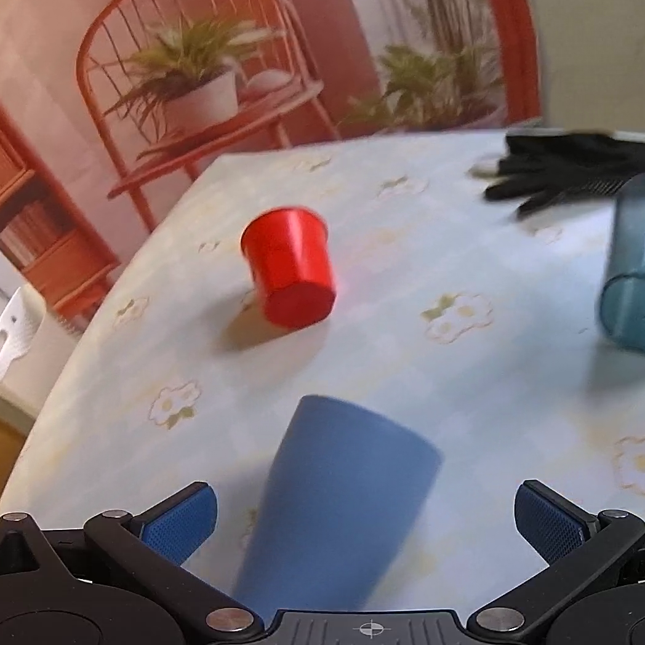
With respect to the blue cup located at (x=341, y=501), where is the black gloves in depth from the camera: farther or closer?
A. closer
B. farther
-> B. farther
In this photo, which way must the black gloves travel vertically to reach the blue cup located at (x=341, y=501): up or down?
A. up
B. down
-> B. down
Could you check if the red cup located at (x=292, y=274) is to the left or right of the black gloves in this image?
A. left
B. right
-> A. left
